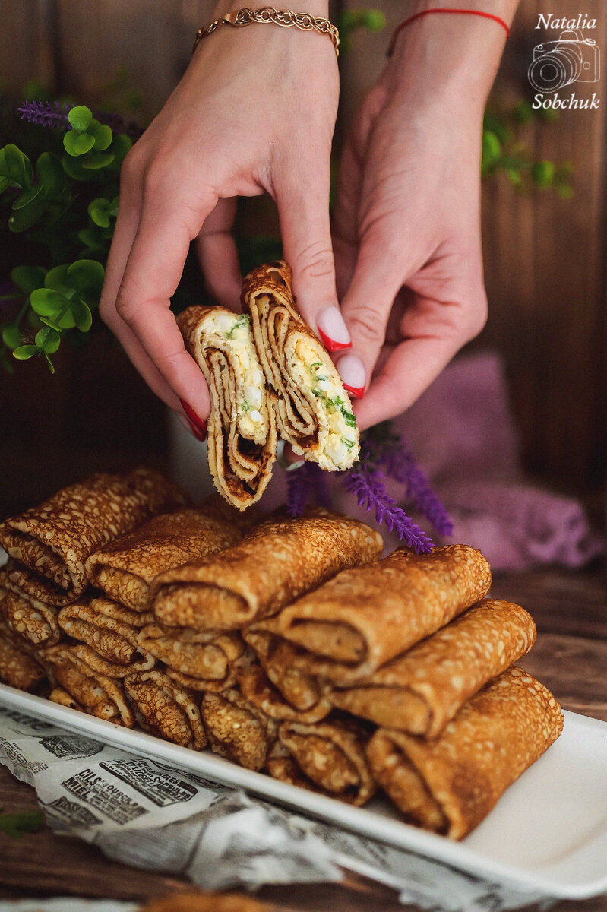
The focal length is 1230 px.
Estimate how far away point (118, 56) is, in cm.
73.8
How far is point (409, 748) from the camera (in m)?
0.44
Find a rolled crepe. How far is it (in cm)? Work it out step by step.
Pixel: (380, 610)
Opposite edges: (254, 630), (488, 565)
Span in pixels = sqrt((488 - 254)**2 + (630 - 565)**2) = 243 px
Real span ~ 9.0 cm
Distance from the camera = focal length * real span / span in pixels = 1230 * 9.0 / 243 = 45.6 cm
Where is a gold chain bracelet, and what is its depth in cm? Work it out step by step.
Pixel: (272, 19)
Opposite edges: (199, 28), (332, 23)
Span in pixels = sqrt((332 - 199)**2 + (28 - 23)**2) = 133 px
Real span ~ 5.7 cm
Distance from the camera = focal length * real span / span in pixels = 1230 * 5.7 / 133 = 52.7 cm
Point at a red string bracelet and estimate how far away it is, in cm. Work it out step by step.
Pixel: (443, 10)
Opposite edges: (393, 30), (497, 15)
Span in pixels = sqrt((497 - 393)**2 + (30 - 15)**2) = 105 px
Real span ~ 5.3 cm
Distance from the camera = focal length * real span / span in pixels = 1230 * 5.3 / 105 = 62.1 cm
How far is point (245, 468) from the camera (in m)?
0.50
